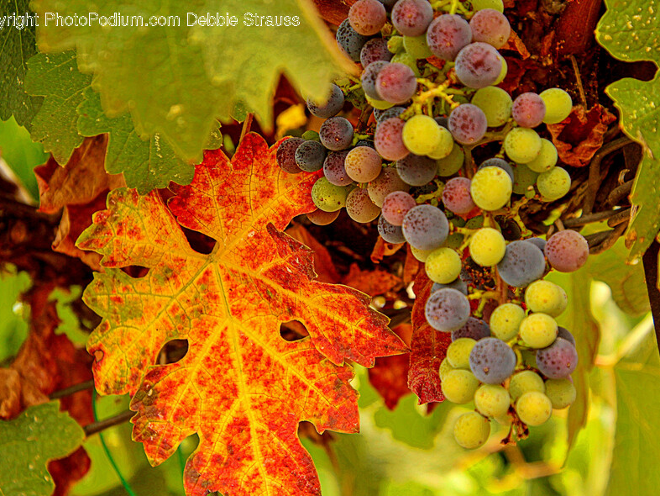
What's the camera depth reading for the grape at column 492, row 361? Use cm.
20.9 cm
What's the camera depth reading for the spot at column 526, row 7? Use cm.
27.6 cm
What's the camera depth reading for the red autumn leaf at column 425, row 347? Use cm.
28.2 cm
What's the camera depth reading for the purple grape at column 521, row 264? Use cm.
21.9 cm
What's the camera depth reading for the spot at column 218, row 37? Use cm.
22.9 cm
